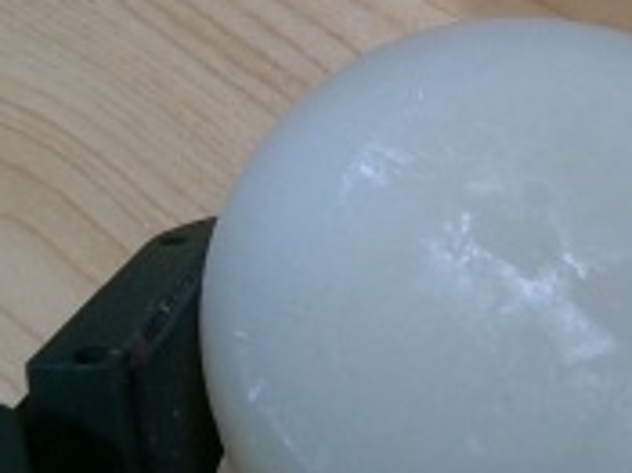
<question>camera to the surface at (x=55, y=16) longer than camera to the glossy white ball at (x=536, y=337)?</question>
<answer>Yes.</answer>
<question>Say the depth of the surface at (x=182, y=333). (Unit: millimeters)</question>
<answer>79 millimeters.</answer>
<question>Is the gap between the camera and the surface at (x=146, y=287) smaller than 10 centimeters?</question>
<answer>Yes.</answer>
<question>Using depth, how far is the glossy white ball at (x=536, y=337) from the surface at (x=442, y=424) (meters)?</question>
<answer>0.010 meters.</answer>
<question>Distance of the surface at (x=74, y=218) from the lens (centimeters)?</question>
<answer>13.2 centimeters.</answer>
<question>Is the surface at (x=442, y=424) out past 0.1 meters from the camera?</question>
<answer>No.</answer>
